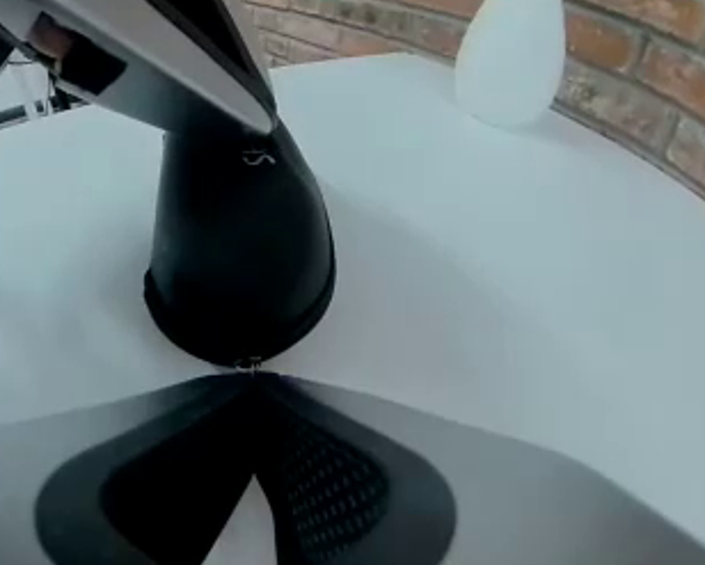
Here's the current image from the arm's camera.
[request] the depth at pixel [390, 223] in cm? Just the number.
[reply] 19.9
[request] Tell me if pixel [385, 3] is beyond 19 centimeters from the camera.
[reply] yes
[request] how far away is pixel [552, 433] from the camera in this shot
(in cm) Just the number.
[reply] 13.4
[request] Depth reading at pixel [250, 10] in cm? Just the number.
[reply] 72.1
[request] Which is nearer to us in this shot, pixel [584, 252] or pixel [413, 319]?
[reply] pixel [413, 319]
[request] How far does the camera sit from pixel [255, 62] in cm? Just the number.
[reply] 10.9
